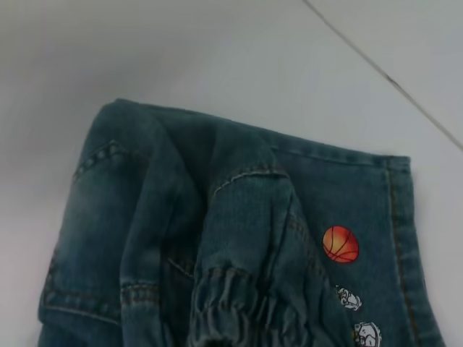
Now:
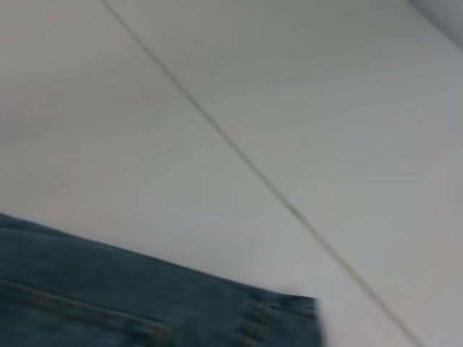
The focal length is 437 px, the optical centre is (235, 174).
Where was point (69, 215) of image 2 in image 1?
[204, 100]
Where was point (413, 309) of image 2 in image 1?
out of view
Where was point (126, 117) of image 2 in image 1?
[238, 14]
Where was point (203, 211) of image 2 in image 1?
[312, 89]
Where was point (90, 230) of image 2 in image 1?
[221, 110]
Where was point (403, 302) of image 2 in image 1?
out of view
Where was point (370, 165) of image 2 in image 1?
out of view
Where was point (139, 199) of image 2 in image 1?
[257, 83]
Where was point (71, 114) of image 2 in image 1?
[194, 18]
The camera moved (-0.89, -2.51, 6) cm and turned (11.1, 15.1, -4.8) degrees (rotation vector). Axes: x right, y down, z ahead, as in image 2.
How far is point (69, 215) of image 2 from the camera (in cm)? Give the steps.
Match in image 1: (204, 100)
Lens distortion: small
Without the rotation = (204, 100) rotated by (-11.1, -15.1, 4.8) degrees = (87, 177)
Shift in y = 177 - 215 = -38 px
Pixels from centre = 177 - 174 = 3 px
Depth = (focal length · move down - pixels from centre · move ahead) / shift = (437 · (-2.51) - 3 · 6) / (-38) = (-1096.87 - 18) / (-38) = -1114.87 / (-38) = 29.3 cm
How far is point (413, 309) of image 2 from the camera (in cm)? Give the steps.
Match in image 1: out of view, so can't triangulate
Depth by eye ≈ 37.0 cm
